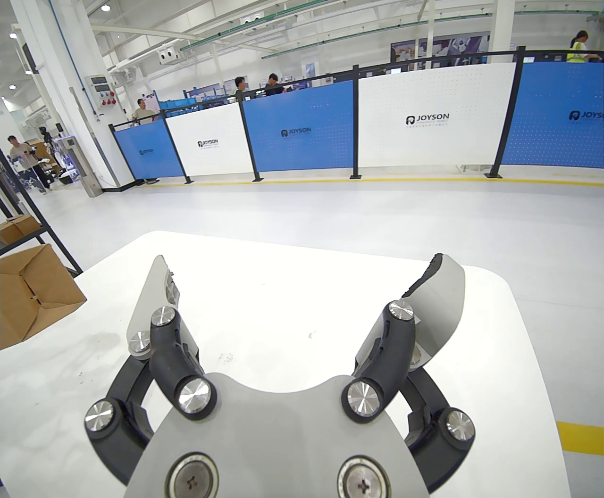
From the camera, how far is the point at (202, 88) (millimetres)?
Around 4759 mm.
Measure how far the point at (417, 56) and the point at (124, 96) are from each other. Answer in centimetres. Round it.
That's roughly 582 cm.
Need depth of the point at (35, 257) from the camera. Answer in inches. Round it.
The point at (35, 257) sits about 10 in away.
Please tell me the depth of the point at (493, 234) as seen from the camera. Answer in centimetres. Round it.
It's roughly 144 cm from the lens.
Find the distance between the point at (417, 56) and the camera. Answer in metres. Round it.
Depth: 3.25 m.
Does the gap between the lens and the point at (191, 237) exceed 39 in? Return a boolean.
False
